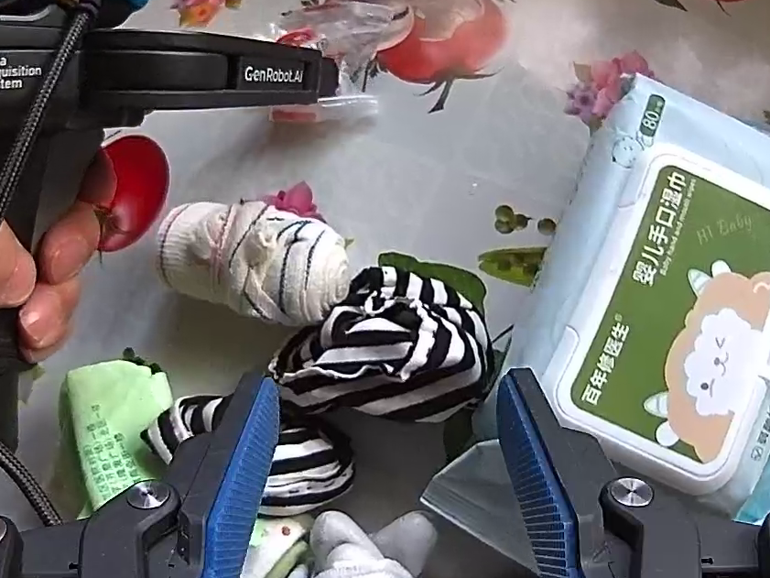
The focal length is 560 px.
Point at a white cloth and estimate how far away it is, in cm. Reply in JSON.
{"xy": [254, 258], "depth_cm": 20.5}
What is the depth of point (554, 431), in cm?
9.6
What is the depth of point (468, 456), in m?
0.167
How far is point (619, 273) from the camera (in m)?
0.151
